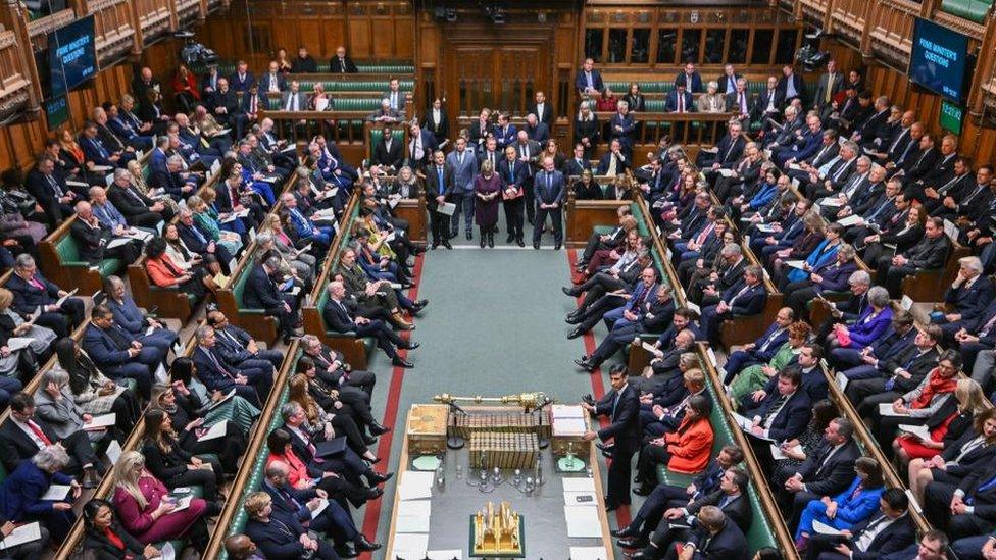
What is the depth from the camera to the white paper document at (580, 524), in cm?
619.1
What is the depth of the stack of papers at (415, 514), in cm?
621.5
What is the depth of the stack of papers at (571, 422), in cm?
705.5
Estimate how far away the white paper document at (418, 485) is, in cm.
651.6
